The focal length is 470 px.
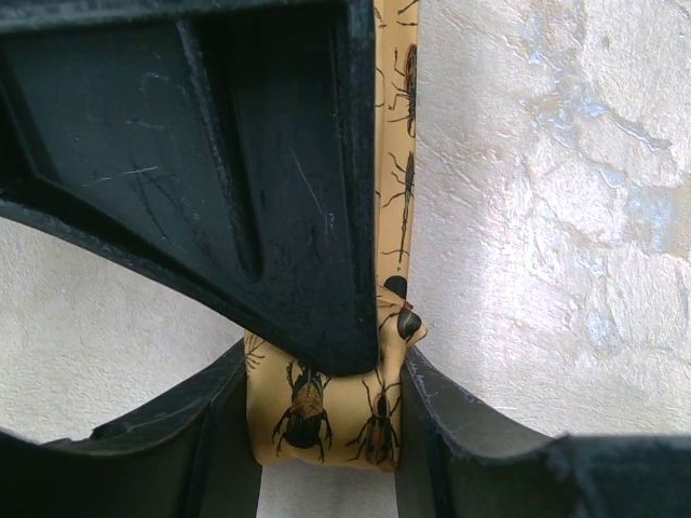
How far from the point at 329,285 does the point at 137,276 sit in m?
0.094

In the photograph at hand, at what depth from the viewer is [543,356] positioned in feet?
0.505

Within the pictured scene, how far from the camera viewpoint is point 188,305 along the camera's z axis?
0.154 metres

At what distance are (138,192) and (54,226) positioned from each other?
1.4cm

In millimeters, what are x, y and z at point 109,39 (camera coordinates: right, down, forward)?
(-32, -30, 64)

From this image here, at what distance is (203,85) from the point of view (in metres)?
0.066

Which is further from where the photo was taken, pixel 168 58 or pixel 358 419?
pixel 358 419

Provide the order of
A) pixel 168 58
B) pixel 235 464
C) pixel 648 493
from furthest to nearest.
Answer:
1. pixel 235 464
2. pixel 168 58
3. pixel 648 493

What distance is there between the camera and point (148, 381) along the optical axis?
0.151 m

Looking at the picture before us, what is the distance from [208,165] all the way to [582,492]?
0.064m

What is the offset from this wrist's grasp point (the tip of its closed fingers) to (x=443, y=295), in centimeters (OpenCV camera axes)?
(3.7, -1.3, 0.8)

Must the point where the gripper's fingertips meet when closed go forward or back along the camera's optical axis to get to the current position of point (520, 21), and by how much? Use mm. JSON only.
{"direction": "forward", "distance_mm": 19}

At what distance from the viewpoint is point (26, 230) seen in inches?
6.17

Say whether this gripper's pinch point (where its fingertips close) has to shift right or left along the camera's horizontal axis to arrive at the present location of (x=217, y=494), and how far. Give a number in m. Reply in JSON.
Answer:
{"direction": "left", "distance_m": 0.017}

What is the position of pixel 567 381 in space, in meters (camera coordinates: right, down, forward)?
(0.074, 0.041, 0.153)

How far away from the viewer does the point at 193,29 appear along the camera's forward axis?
2.44 inches

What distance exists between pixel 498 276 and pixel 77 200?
126 millimetres

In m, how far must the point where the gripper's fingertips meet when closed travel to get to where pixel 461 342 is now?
0.044

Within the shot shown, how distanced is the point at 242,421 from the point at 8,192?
0.205 feet

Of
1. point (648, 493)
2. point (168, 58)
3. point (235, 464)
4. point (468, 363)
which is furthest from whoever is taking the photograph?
point (468, 363)

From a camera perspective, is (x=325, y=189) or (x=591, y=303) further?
(x=591, y=303)

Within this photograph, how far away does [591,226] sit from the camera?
15.9 cm

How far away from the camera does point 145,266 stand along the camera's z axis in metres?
0.082

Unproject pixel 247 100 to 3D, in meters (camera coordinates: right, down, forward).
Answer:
(-0.014, -0.023, 0.069)

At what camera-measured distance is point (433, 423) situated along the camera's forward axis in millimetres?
77

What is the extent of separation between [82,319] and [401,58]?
0.421 feet
